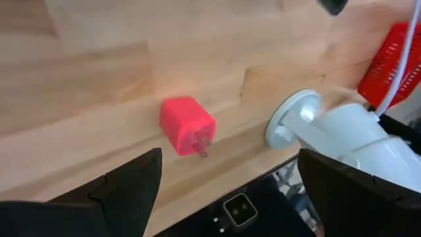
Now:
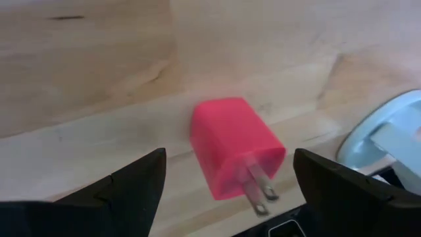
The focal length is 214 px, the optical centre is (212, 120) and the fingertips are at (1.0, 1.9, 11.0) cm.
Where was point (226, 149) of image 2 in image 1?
[182, 122]
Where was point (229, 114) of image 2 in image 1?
[183, 105]
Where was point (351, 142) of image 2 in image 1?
[271, 126]
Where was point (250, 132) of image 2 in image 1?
[195, 113]
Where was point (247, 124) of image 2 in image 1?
[193, 109]
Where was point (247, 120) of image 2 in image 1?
[193, 107]
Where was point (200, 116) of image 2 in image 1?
[166, 107]
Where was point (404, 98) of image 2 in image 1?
[299, 94]
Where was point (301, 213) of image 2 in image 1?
[248, 187]
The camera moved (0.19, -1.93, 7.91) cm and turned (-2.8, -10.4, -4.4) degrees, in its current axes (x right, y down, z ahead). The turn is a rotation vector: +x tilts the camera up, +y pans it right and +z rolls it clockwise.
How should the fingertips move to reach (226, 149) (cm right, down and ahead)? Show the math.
Match in image 1: (182, 122)
Lens distortion: small
Without the rotation = (182, 122) rotated by (2.8, 10.4, 4.4) degrees = (221, 111)
Disparity in y = 111 - 149 = -38 px
Pixels from centre = 111 - 120 = -9 px
Depth = (focal length × move down - pixels from centre × move ahead) / disparity = (214 × (-1.93) - (-9) × 7.91) / (-38) = (-413.02 - (-71.19)) / (-38) = -341.83 / (-38) = 9.0 cm
Right of the camera = (x - centre x) × depth / focal length = (226 - 212) × 9.0 / 214 = 0.6 cm
Down from the camera = (y - centre y) × depth / focal length = (149 - 120) × 9.0 / 214 = 1.2 cm
From the fingertips = (right, down, depth) - fingertips = (0.6, 1.2, 9.0) - (1.0, 1.9, 11.0) = (-0.4, -0.7, -2.0) cm
Would closing now pinch that exact spot? maybe
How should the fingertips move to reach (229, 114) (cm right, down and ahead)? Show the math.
Match in image 1: (183, 105)
Lens distortion: small
Without the rotation = (183, 105) rotated by (2.8, 10.4, 4.4) degrees = (224, 94)
Disparity in y = 94 - 114 = -20 px
Pixels from centre = 94 - 120 = -26 px
Depth = (focal length × move down - pixels from centre × move ahead) / disparity = (214 × (-1.93) - (-26) × 7.91) / (-20) = (-413.02 - (-205.66)) / (-20) = -207.36 / (-20) = 10.4 cm
Right of the camera = (x - centre x) × depth / focal length = (229 - 212) × 10.4 / 214 = 0.8 cm
Down from the camera = (y - centre y) × depth / focal length = (114 - 120) × 10.4 / 214 = -0.3 cm
From the fingertips = (right, down, depth) - fingertips = (0.8, -0.3, 10.4) - (1.0, 1.9, 11.0) = (-0.2, -2.2, -0.6) cm
Would closing now pinch that exact spot? no
